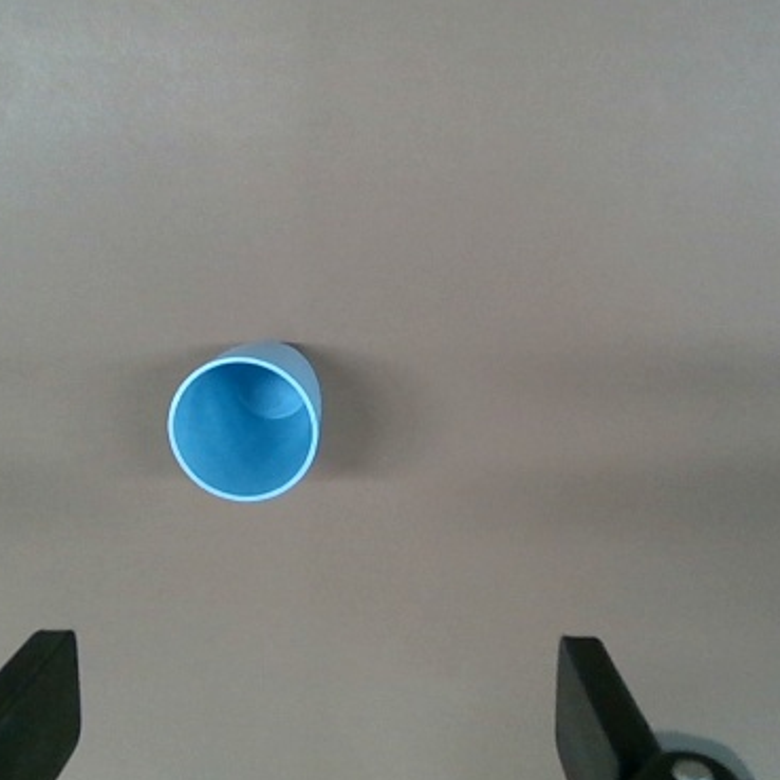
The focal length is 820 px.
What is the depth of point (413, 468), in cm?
53.5
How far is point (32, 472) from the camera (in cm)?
54.1
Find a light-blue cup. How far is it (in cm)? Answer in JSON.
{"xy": [244, 417], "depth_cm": 51.6}
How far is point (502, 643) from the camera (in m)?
0.560
